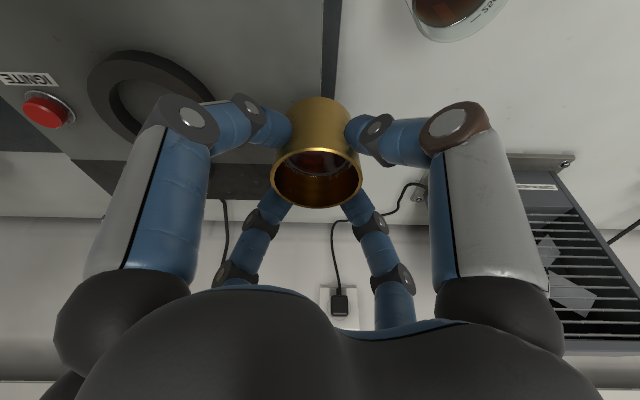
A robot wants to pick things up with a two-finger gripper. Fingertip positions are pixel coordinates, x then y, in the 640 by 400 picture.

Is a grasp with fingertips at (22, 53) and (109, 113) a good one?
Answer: No

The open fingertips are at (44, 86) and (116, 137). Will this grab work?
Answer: No

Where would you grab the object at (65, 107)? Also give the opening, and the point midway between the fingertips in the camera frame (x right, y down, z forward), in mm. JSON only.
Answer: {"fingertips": [[12, 82], [83, 127]], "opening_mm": 49, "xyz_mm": [-237, -82, 215]}

